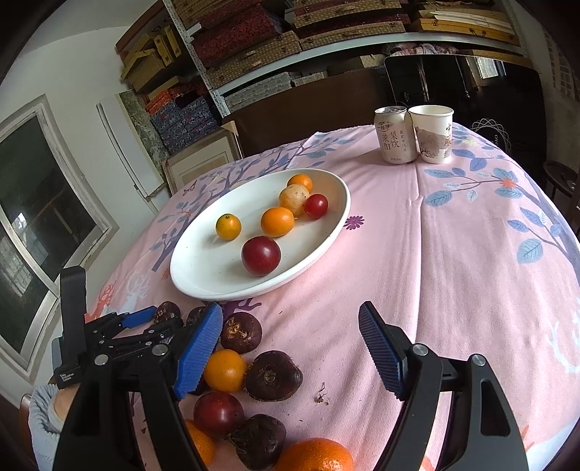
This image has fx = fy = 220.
Q1. Looking at the picture, would you say the dark red tomato located at (x=260, y=252) is left or right of the paper cup located at (x=431, y=120)?
A1. left

Q2. Do you think the dark red tomato located at (x=260, y=252) is too wide for the gripper fingers if they open to 0.021 m? True or false?
A2. true

Q3. Left or right: which way does the white plate located at (x=208, y=270) travel to reach the paper cup located at (x=431, y=120) in this shot?
A3. right

Q4. right or left: where does the paper cup located at (x=431, y=120) have to go to get to the orange fruit located at (x=224, y=371)?
A4. left

Q5. With respect to the orange fruit located at (x=224, y=371), does the dark red tomato located at (x=260, y=252) appear down or up in the frame?
A5. up

Q6. In camera depth, does carrying the orange fruit located at (x=224, y=371) to the dark red tomato located at (x=260, y=252) take it farther from the lens or closer to the lens?
A6. farther

